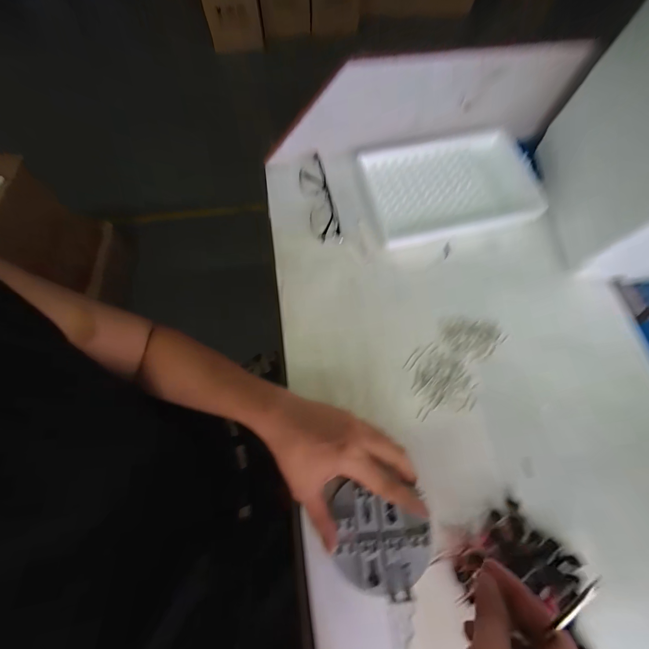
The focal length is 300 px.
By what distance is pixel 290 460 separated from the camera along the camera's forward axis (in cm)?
28.1

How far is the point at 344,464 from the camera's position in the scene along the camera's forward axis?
0.866 feet

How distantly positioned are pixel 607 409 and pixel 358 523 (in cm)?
30.0

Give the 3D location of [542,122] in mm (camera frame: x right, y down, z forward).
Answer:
(336, -312, 459)

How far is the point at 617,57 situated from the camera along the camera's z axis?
34.9 centimetres

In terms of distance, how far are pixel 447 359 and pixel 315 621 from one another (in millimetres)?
300

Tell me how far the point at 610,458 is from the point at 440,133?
1.551ft

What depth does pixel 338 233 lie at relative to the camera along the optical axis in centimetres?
41.0

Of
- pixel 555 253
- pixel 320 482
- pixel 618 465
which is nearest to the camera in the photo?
pixel 320 482

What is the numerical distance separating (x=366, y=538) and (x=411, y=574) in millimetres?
51

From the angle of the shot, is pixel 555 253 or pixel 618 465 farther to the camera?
pixel 555 253

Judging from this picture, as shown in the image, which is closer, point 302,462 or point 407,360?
point 302,462

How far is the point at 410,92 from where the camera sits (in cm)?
38.8

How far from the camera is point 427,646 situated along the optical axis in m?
0.27

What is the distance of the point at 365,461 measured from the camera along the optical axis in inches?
10.55

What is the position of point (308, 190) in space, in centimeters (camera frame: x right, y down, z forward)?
(-2.4, -19.9, 44.1)

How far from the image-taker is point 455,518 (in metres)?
0.31

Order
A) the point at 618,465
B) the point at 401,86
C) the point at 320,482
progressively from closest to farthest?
the point at 320,482
the point at 618,465
the point at 401,86

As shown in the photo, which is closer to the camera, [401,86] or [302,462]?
[302,462]

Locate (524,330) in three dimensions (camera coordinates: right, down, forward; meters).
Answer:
(0.253, 0.008, 0.377)

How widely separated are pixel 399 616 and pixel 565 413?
275 millimetres

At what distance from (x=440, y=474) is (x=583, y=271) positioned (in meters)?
0.32

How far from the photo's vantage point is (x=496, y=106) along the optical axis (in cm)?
43.7
